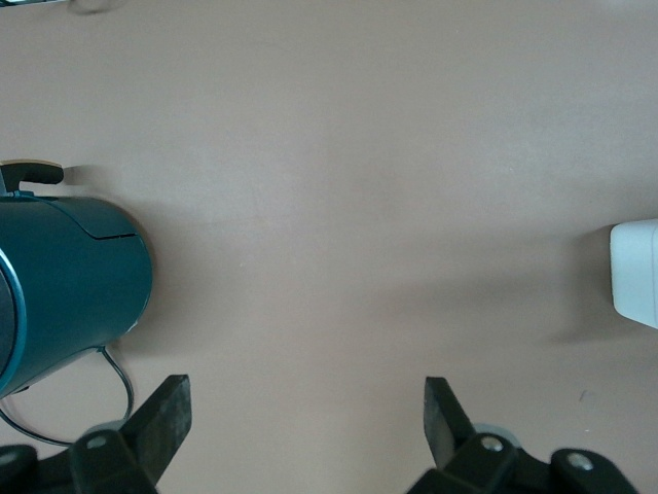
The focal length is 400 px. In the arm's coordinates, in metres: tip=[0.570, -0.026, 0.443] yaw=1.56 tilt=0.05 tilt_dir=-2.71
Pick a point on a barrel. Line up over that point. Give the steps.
Barrel: at (66, 289)
Where the gripper would land: (332, 279)
Offset right in the picture ≈ -0.279 m
Offset up in the picture ≈ 0.017 m, after correcting for the viewing angle (in raw pixels, the point is below the landing spot)
Picture right, in the arm's axes = (cos(yaw), sin(yaw)) = (cos(1.56), sin(1.56)) = (0.011, 1.000)
Picture up, in the arm's axes = (-sin(yaw), cos(yaw)) = (-1.000, 0.011)
Move = offset right × picture right + offset up × picture up = -0.279 × (0.011, 1.000) + 0.017 × (-1.000, 0.011) = (-0.020, -0.279) m
New position = tip + move = (0.570, -0.026) + (-0.020, -0.279) = (0.550, -0.305) m
Distance to move = √((-0.020)² + (-0.279)²) = 0.280 m
Lined up to begin with (within 0.02 m)? 0.280 ≥ 0.02, so no
